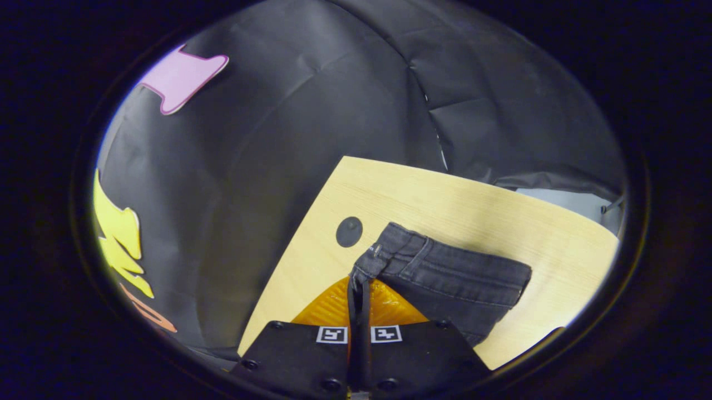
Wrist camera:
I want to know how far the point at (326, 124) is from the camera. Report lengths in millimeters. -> 404 mm.
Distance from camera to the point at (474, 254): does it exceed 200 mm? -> No.
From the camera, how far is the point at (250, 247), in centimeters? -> 37.3 cm.
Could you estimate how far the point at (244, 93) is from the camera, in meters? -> 0.252 m.
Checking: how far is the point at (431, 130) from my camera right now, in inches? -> 24.6 in.
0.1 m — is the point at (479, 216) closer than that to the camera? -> No.
